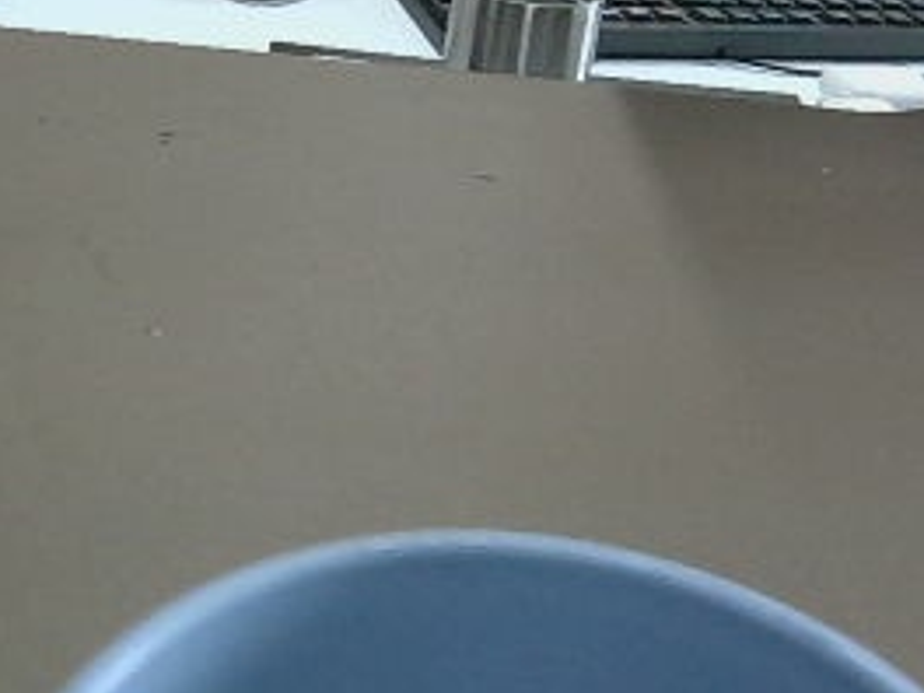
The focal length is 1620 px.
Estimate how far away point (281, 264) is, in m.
0.442
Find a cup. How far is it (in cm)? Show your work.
Position in the image: (523, 15)
Endpoints: (451, 10), (597, 24)
Size in pixels = sqrt((597 - 451)^2 + (24 - 10)^2) = 147 px
True size ≈ 5.5 cm
Distance from the camera = focal length * true size / size in pixels = 1620 * 5.5 / 147 = 60.6 cm
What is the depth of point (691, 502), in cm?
36.1
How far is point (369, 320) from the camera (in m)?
0.419
